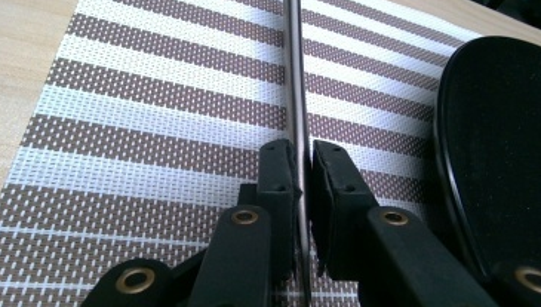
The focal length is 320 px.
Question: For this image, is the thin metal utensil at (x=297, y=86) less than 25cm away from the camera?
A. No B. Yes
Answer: B. Yes

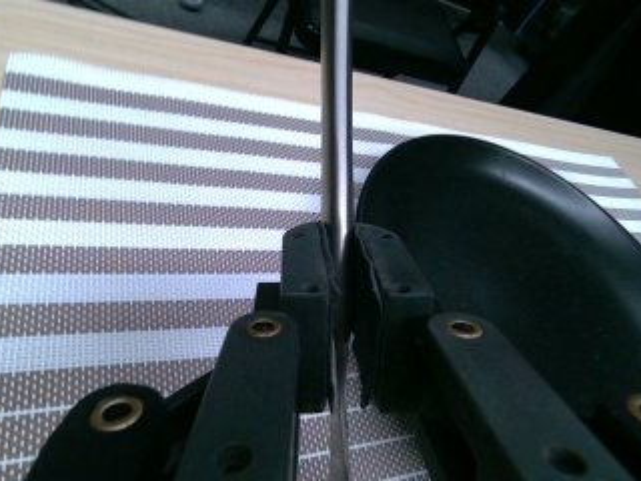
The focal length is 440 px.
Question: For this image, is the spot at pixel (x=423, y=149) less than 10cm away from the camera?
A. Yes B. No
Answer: B. No

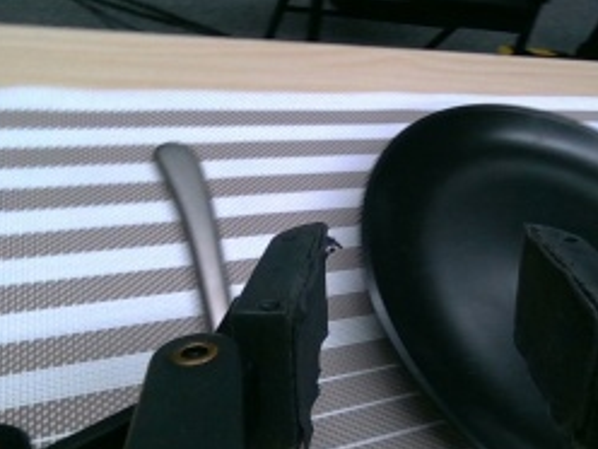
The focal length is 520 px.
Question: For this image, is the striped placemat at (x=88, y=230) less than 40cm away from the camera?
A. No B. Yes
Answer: B. Yes

